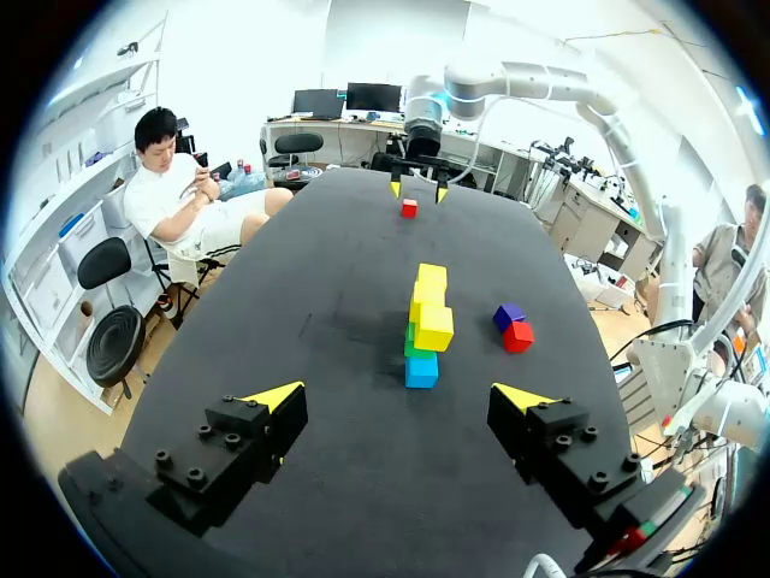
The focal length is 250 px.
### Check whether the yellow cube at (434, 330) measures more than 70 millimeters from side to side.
no

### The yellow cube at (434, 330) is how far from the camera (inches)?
8.5 inches

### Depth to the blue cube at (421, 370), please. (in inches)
9.9 inches

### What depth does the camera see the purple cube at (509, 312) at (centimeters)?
32.9 centimeters

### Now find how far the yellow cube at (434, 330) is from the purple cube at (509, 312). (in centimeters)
16.8 centimeters

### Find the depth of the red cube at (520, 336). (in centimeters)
30.1 centimeters

